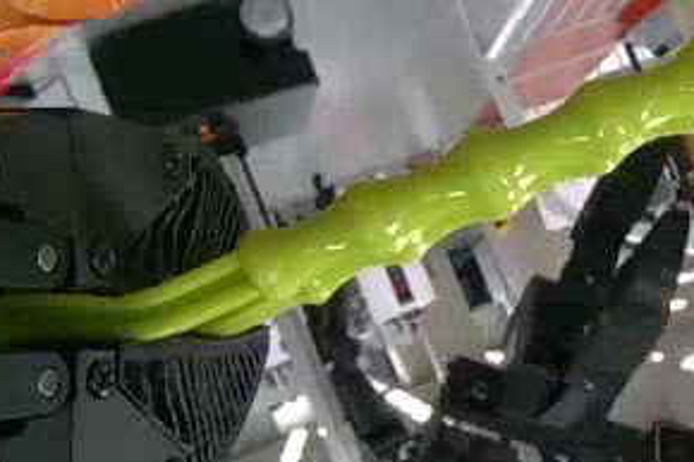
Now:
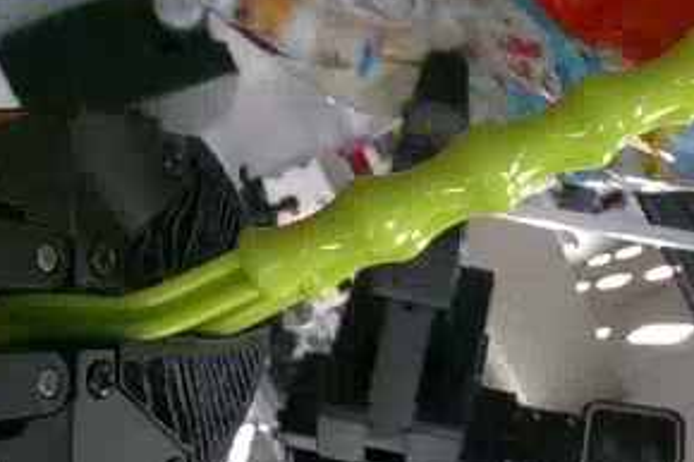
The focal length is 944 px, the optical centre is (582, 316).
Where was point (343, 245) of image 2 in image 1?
moved
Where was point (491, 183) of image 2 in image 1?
moved
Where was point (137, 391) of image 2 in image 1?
on the gripper
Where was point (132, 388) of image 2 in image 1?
on the gripper
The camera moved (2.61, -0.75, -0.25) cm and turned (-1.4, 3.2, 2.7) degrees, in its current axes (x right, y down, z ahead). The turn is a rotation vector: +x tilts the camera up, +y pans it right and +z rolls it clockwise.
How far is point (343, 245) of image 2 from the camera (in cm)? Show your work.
Match in image 1: it moved, so can't triangulate
Depth by eye ≈ 15.2 cm
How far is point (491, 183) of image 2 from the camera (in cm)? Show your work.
Match in image 1: it moved, so can't triangulate
Depth by eye ≈ 15.5 cm
